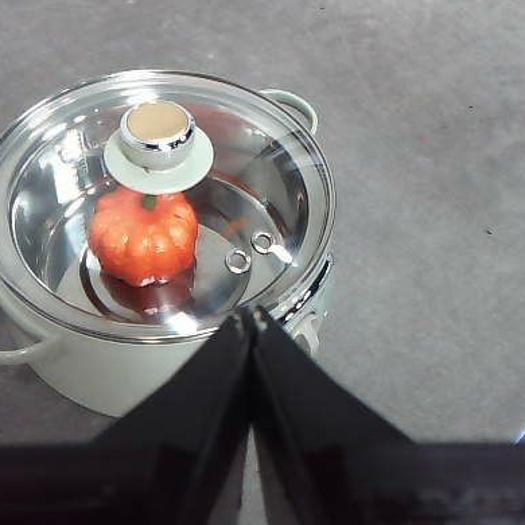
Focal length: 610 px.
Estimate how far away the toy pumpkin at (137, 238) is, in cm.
44.3
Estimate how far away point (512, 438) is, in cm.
46.5
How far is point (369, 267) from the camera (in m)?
0.557
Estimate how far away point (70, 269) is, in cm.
49.1
